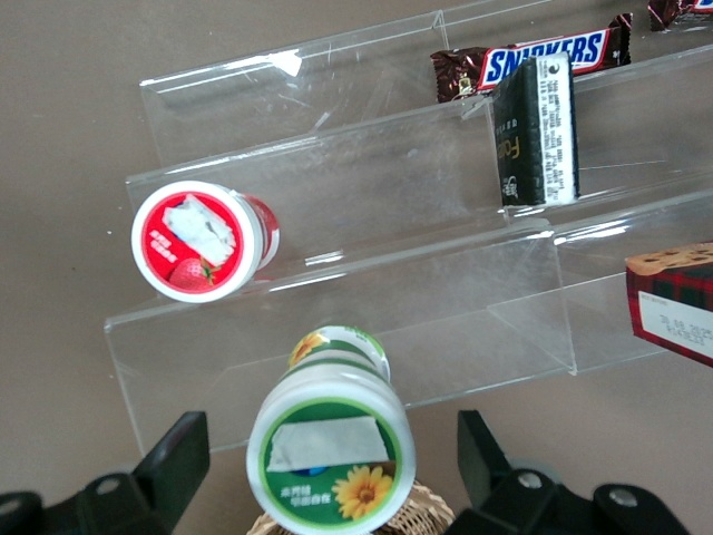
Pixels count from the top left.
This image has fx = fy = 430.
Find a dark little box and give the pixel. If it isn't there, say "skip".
(536, 130)

